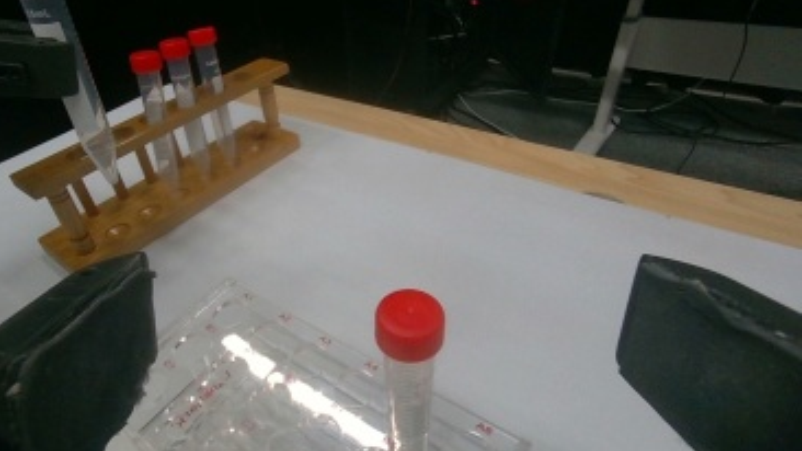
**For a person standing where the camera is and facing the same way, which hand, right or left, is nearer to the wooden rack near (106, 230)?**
Left

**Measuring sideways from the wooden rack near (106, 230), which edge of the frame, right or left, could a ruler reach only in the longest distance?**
Right

